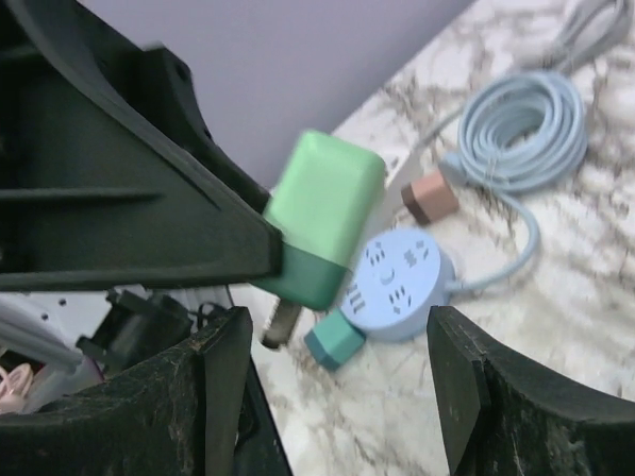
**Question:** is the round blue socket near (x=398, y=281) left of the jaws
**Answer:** no

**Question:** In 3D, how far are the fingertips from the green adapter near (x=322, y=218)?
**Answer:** Distance is 4 cm.

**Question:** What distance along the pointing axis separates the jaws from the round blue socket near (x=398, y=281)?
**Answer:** 17 cm in the pointing direction.

